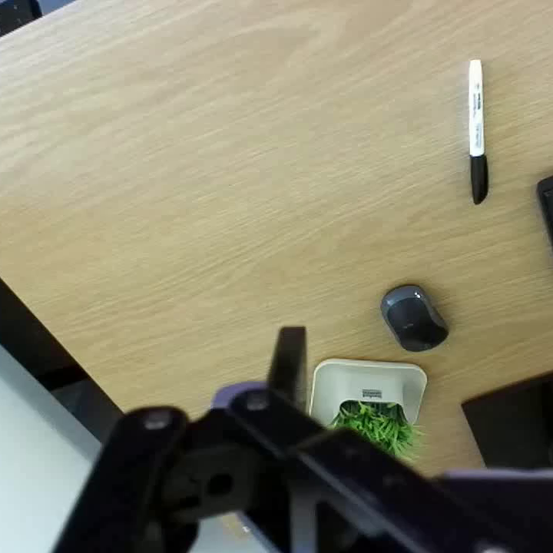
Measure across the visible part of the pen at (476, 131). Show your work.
Actual size ≈ 13.8 cm
Edges: (472, 60), (480, 202)
Size in pixels = sqrt((480 - 472)^2 + (202 - 60)^2) = 142 px
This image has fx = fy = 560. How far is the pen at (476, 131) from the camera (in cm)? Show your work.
Depth = focal length * actual size / size in pixels = 560 * 13.8 / 142 = 54.4 cm
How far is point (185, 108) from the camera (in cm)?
52.1
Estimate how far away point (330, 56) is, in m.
0.496
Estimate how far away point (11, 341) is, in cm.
87.6
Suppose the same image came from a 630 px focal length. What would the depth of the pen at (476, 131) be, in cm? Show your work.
Depth = focal length * actual size / size in pixels = 630 * 13.8 / 142 = 61.2 cm
